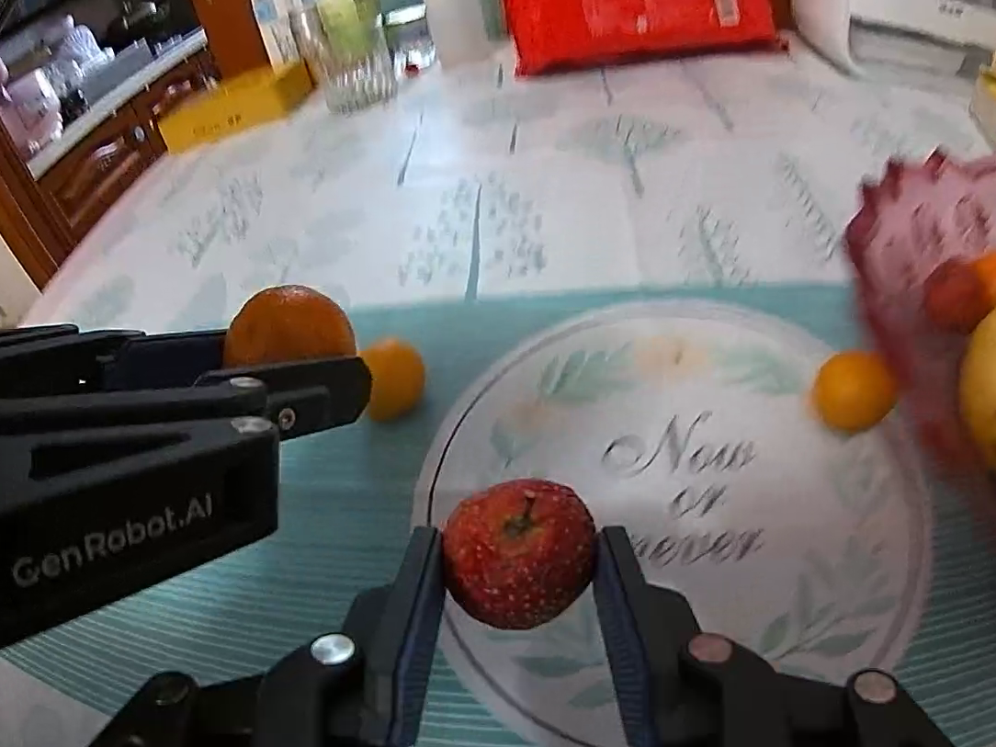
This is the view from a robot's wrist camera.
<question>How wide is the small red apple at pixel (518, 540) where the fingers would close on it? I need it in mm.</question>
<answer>30mm</answer>
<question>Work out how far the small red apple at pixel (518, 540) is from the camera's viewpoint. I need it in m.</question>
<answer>0.102m</answer>
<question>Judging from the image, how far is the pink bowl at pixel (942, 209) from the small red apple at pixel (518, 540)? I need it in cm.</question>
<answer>26.4cm</answer>
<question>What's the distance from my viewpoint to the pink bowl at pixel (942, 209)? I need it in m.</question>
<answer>0.209m</answer>
